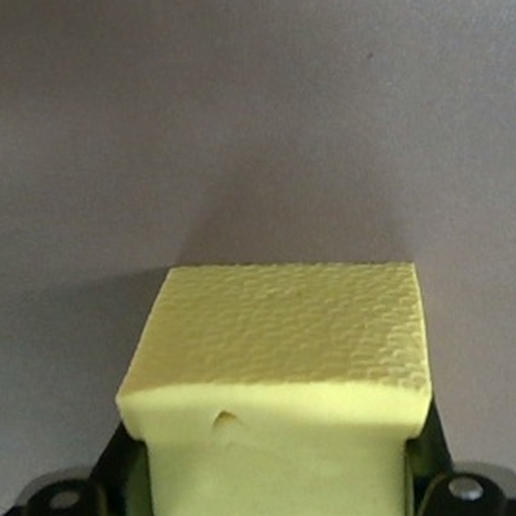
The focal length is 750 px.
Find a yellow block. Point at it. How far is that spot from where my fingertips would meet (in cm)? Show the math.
Where the fingertips would meet: at (283, 424), depth ≈ 16.4 cm
Yellow block: at (275, 396), depth ≈ 12.8 cm
Ahead = object depth − fingertip depth = 12.8 − 16.4 = -3.6 cm
Right of the fingertips ≈ 0.1 cm
Down from the fingertips ≈ -1.8 cm
Straight-line distance = √(ahead² + right² + down²) = √((-3.6)² + 0.1² + (-1.8)²) = 4.0 cm
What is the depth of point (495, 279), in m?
0.186
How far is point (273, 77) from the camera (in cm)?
17.2
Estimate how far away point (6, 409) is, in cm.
19.5
